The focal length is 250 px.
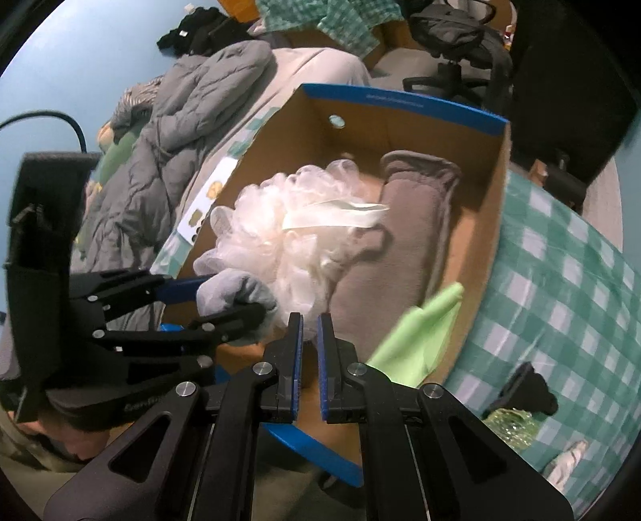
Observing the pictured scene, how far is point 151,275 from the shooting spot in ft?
0.508

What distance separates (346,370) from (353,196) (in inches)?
7.18

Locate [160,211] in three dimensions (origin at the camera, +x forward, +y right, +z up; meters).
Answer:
(0.723, -0.517, 0.167)

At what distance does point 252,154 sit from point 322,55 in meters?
0.967

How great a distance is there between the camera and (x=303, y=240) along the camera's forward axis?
18.0cm

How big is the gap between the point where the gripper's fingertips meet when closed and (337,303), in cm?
6.6

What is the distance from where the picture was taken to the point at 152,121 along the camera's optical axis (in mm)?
737

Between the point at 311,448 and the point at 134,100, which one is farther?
the point at 134,100

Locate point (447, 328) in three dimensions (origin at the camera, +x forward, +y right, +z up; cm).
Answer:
(16.0, 10.3, -5.2)

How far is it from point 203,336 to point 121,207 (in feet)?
2.559

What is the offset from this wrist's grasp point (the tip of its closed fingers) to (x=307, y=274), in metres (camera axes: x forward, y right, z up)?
(0.046, -0.004, 0.026)

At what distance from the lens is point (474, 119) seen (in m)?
0.156

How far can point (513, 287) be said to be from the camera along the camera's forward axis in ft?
0.639

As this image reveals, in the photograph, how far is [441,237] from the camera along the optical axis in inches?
7.83

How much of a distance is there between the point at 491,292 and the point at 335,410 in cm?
22.8

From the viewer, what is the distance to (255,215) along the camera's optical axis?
18.9 centimetres

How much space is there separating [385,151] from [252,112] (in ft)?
2.504

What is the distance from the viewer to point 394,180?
0.200 m

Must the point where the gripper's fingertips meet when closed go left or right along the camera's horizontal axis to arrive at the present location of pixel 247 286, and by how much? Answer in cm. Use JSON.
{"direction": "left", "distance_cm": 4.3}

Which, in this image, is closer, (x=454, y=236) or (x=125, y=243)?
(x=454, y=236)

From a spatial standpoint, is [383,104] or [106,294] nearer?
[106,294]

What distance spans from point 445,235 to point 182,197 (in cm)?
88.6

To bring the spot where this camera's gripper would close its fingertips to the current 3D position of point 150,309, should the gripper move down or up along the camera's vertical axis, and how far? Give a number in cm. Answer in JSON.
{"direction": "down", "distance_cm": 11.6}

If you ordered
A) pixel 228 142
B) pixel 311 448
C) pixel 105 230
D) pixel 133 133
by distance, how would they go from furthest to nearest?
pixel 133 133, pixel 228 142, pixel 105 230, pixel 311 448

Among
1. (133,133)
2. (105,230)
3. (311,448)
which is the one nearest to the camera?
(311,448)

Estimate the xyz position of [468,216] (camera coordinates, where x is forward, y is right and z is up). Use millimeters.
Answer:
(229, 173, 48)

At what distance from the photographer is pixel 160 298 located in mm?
153
